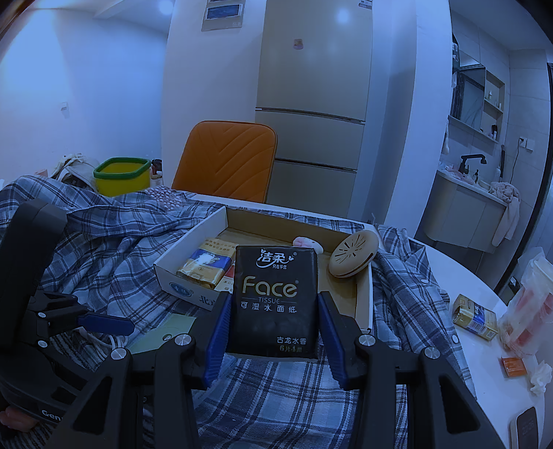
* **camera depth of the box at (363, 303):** 0.23 m
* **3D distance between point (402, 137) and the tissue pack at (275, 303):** 1.26 m
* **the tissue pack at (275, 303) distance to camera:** 0.11 m
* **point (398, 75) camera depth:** 1.03 m
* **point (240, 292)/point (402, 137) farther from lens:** point (402, 137)
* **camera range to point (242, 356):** 0.10 m
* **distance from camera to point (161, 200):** 0.44 m
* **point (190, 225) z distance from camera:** 0.39 m
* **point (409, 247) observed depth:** 0.36 m
